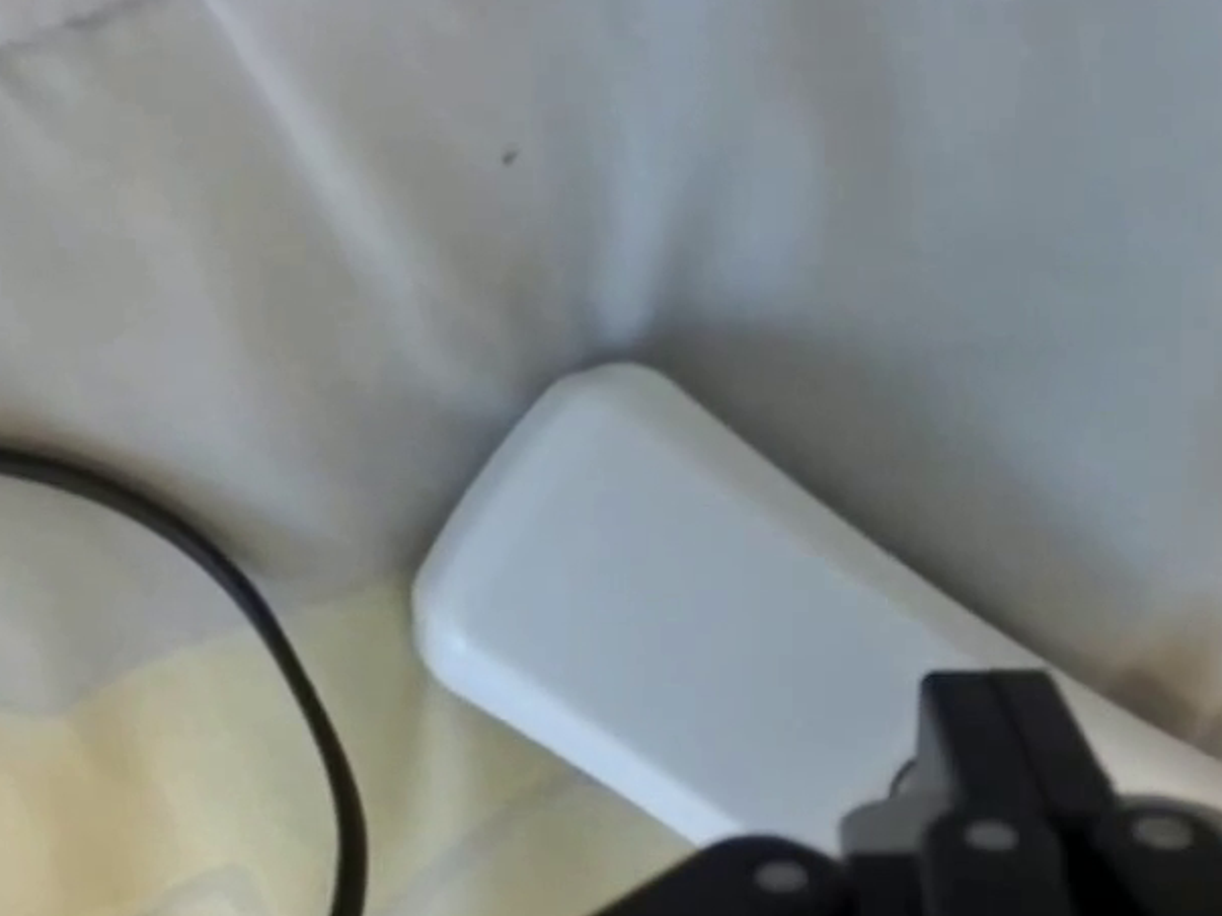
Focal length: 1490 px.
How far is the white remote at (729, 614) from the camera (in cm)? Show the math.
Physical size ≈ 4.4 cm
Endpoints: (603, 783), (814, 501)
Size in pixels = sqrt((814 - 603)^2 + (783 - 501)^2) = 352 px
Depth = focal length * physical size / size in pixels = 1490 * 4.4 / 352 = 18.6 cm
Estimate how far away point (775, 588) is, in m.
0.184
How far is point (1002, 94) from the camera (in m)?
0.187
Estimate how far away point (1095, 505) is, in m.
0.209
